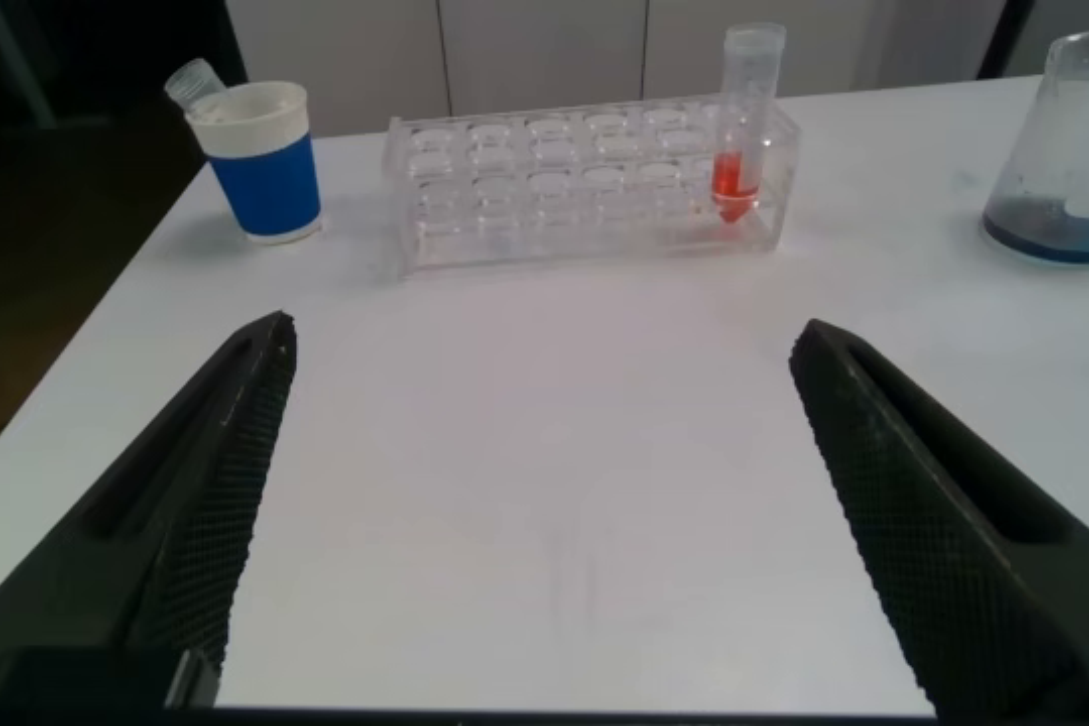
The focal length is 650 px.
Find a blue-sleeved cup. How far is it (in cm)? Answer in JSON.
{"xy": [240, 138], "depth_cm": 40.4}
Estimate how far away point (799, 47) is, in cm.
108.4
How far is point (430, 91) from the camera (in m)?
1.33
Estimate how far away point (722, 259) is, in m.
0.40
